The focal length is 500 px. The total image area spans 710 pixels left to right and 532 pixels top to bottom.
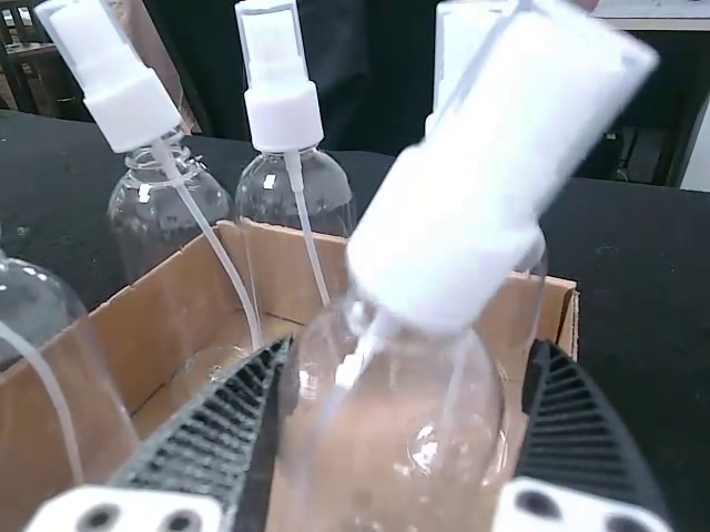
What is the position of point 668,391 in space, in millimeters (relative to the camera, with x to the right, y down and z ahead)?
(125, 51, 197)

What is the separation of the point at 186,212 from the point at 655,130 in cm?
182.7

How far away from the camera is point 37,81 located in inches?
86.44

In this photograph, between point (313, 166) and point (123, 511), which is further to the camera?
point (313, 166)

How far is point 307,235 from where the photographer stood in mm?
167

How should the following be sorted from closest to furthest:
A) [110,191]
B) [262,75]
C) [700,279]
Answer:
1. [262,75]
2. [700,279]
3. [110,191]

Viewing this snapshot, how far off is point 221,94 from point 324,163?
0.486 meters

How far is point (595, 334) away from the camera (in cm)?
22.7

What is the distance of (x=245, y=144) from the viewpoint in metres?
0.483

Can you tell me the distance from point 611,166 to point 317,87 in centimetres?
149.4

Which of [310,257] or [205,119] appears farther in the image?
[205,119]

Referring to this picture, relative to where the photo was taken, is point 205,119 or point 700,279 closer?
point 700,279

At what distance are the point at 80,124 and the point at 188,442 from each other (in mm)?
587

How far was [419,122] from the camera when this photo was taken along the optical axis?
24.72 inches

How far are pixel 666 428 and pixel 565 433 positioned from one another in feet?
0.415

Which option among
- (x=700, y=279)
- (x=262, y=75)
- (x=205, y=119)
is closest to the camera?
(x=262, y=75)

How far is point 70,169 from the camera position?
1.513 ft

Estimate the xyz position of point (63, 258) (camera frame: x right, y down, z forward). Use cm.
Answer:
(-18.4, -0.1, 32.8)

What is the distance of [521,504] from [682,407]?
15.6 centimetres

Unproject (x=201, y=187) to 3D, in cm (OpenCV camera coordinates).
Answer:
(-4.7, -2.3, 16.1)

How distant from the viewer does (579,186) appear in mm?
347

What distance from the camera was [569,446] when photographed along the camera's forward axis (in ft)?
0.281

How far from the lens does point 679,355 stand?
0.213 m
